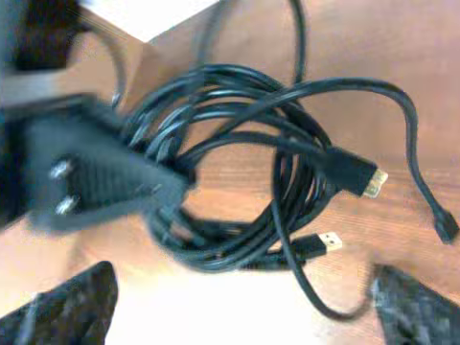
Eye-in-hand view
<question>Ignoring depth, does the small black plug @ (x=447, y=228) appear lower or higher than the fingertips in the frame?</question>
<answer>Higher.</answer>
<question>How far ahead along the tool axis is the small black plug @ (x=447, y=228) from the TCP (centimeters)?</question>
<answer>13.6 cm.</answer>
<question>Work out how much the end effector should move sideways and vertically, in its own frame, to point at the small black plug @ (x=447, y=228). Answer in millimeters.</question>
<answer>Right 160 mm, down 74 mm.</answer>
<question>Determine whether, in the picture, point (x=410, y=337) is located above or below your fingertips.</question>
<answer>Below.</answer>
